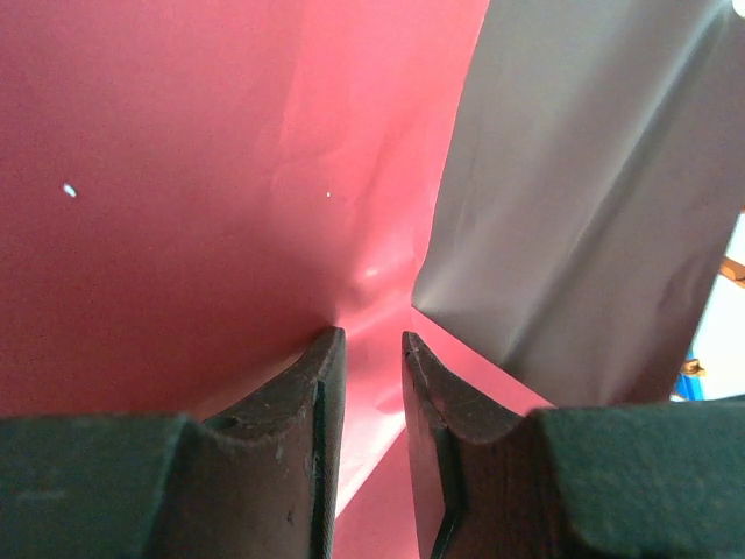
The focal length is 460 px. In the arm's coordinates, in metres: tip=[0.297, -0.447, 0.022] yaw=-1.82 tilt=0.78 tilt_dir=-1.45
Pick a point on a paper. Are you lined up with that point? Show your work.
Paper: pixel (175, 175)
Where the gripper would land, going straight down: (364, 332)
Error right in the picture ≈ -0.046 m
Error up in the picture ≈ 0.068 m
Picture right, in the arm's axes = (cos(yaw), sin(yaw)) = (cos(-1.82), sin(-1.82)) = (-0.247, -0.969)
Picture up, in the arm's axes = (-sin(yaw), cos(yaw)) = (0.969, -0.247)
Move = error right * picture right + error up * picture up = -0.046 * (-0.247, -0.969) + 0.068 * (0.969, -0.247) = (0.077, 0.028) m
Goal = tip + move = (0.297, -0.447) + (0.077, 0.028) = (0.374, -0.419) m
Length of the move = sqrt(0.077^2 + 0.028^2) = 0.082 m
Lined up (within 0.02 m)? 0.082 >= 0.02, so no
